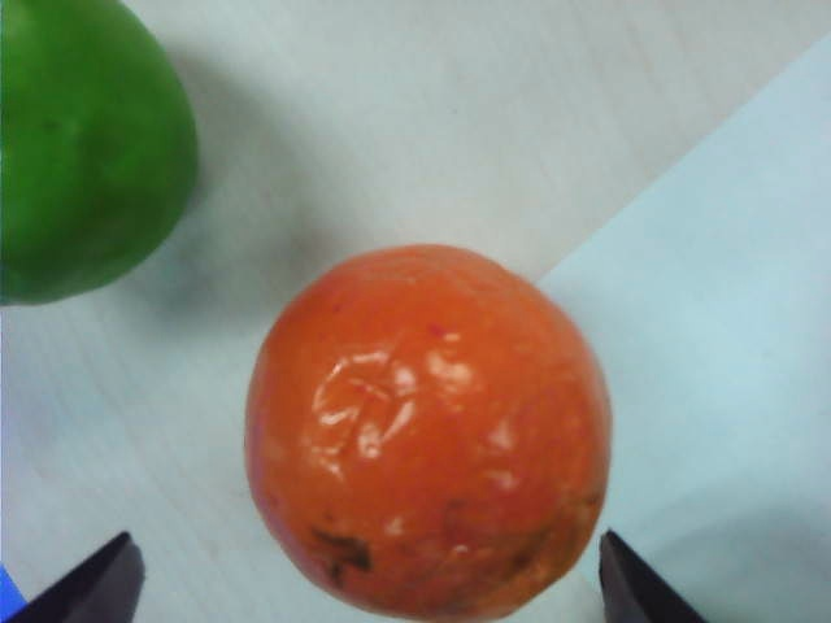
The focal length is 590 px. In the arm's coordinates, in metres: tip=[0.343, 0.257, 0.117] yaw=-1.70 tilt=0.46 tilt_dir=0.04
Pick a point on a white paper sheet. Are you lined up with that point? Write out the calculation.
White paper sheet: pixel (699, 295)
Spot straight below the gripper: (378, 512)
Error right in the picture ≈ 0.076 m
Error up in the picture ≈ 0.036 m
Picture right, in the arm's axes = (cos(yaw), sin(yaw)) = (cos(-1.70), sin(-1.70)) = (-0.129, -0.992)
Picture up, in the arm's axes = (-sin(yaw), cos(yaw)) = (0.992, -0.129)
Move = error right × picture right + error up × picture up = 0.076 × (-0.129, -0.992) + 0.036 × (0.992, -0.129) = (0.026, -0.080) m
Goal = tip + move = (0.343, 0.257) + (0.026, -0.080) = (0.369, 0.177) m
Distance to move = √(0.026² + (-0.080)²) = 0.084 m
Lined up (within 0.02 m)? 0.084 ≥ 0.02, so no
